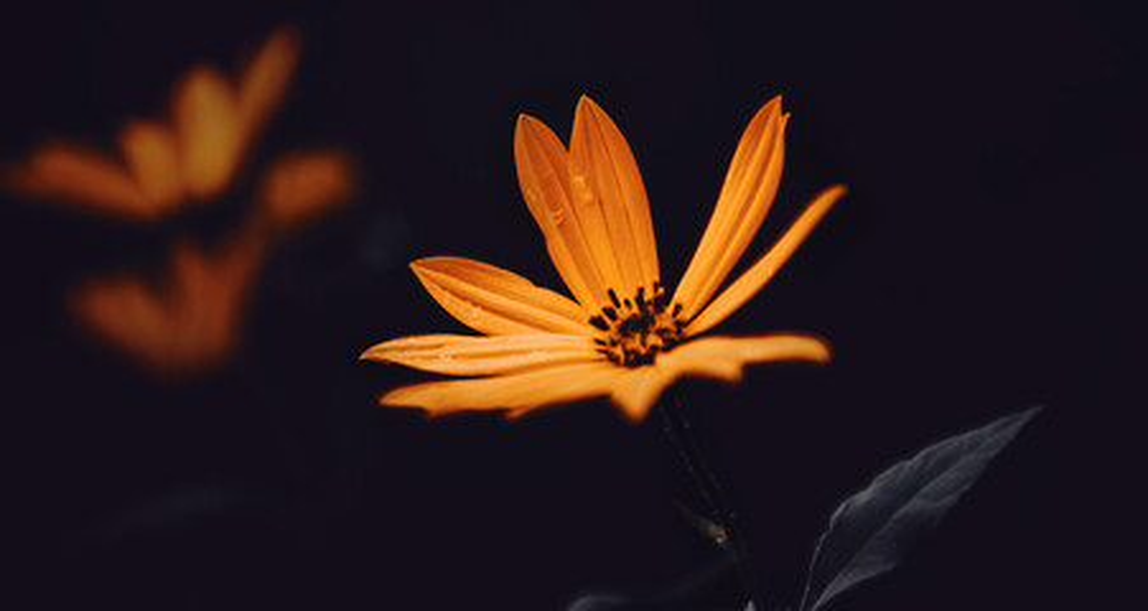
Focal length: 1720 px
In reality, the flower disc florets are 0.013 meters wide.
The estimate for the length of the orange flower located at (607, 286) is 0.071 meters.
Taking its longest dimension, the pointed petal located at (484, 352) measures about 0.032 meters.
By my estimate, the orange flower located at (607, 286) is 0.256 meters from the camera.
The pointed petal located at (484, 352) has a depth from the camera of 0.233 meters.
From the flower disc florets located at (637, 327) to the pointed petal located at (484, 352) it is 0.025 meters.
